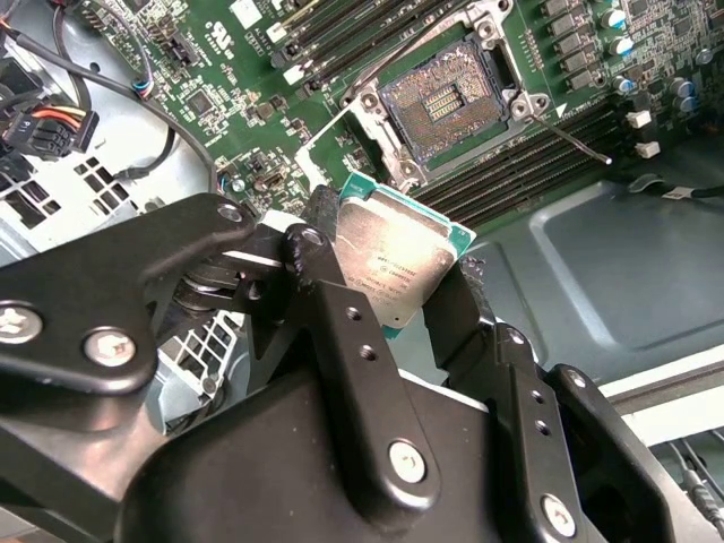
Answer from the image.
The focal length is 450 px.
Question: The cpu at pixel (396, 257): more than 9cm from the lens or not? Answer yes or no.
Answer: yes

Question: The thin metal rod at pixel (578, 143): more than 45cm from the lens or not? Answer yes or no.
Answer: no

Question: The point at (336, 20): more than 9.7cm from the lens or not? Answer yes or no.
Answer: yes

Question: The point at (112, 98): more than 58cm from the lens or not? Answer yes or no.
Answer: no

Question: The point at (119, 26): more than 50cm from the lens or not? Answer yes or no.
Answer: no

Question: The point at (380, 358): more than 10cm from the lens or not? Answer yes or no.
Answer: no

